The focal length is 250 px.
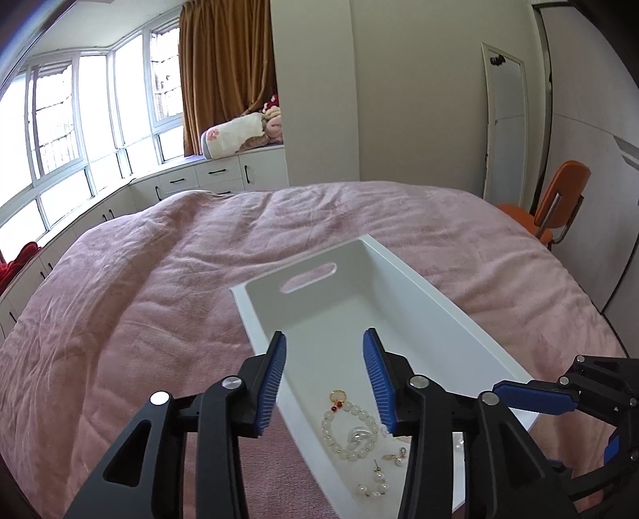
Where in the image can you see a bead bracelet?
(349, 432)

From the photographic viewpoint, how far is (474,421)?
60mm

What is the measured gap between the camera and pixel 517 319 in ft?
0.936

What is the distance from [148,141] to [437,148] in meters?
2.631

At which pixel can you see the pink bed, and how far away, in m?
(159, 279), 0.397 m

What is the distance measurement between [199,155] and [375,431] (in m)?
2.209

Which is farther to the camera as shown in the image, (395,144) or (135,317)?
(395,144)

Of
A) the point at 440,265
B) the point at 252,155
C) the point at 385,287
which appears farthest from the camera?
the point at 252,155

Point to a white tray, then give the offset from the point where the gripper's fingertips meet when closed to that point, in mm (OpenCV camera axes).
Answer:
(419, 288), offset (99, -23, 104)

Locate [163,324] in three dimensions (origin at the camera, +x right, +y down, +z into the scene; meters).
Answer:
(-0.245, 0.075, 0.316)

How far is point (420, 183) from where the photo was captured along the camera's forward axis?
127.6 centimetres

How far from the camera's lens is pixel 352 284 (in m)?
0.346

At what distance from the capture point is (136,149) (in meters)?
1.833

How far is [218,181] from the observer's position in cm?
153.8

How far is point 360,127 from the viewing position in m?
1.083

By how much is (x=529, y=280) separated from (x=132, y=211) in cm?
239.3

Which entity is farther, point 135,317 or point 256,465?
point 135,317

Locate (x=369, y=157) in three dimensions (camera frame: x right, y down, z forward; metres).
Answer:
(0.254, -0.629, 1.186)

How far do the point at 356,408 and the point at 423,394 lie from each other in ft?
0.656

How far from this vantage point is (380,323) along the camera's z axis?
0.325 meters
